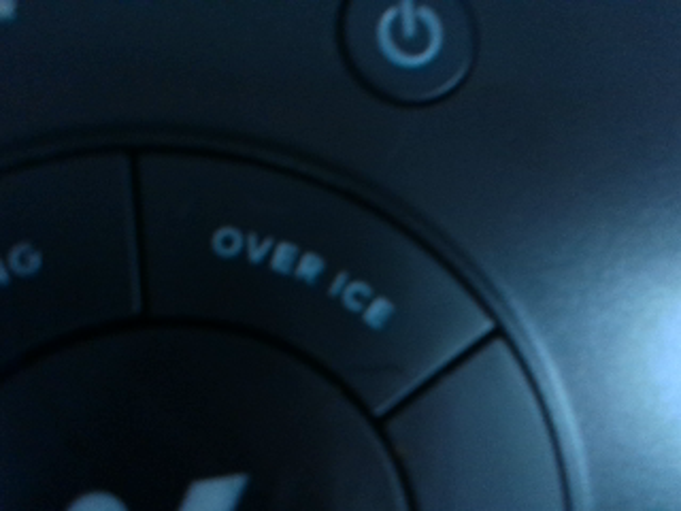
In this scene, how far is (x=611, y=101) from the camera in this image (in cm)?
6.0

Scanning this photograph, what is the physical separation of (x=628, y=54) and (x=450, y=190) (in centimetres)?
2.2

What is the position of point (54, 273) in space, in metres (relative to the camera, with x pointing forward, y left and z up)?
(0.049, 0.022, -0.001)

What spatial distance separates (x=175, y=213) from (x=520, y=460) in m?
0.035

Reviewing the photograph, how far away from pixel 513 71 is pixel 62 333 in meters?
0.043

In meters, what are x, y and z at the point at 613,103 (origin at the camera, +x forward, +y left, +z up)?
(0.060, -0.024, 0.014)

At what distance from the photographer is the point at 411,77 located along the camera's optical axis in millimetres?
56

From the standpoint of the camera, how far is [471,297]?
56 mm

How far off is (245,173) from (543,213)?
26 mm

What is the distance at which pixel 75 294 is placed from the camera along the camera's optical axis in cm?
4.9

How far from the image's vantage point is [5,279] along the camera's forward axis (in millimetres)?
48

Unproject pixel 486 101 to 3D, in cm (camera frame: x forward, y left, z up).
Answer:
(5.7, -1.2, 1.3)

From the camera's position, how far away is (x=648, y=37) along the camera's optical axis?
61mm

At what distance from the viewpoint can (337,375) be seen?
0.053m

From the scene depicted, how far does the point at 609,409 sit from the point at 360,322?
0.079 feet

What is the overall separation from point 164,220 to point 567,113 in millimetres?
36

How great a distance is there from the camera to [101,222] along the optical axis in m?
0.050

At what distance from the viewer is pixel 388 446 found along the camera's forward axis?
0.053 m
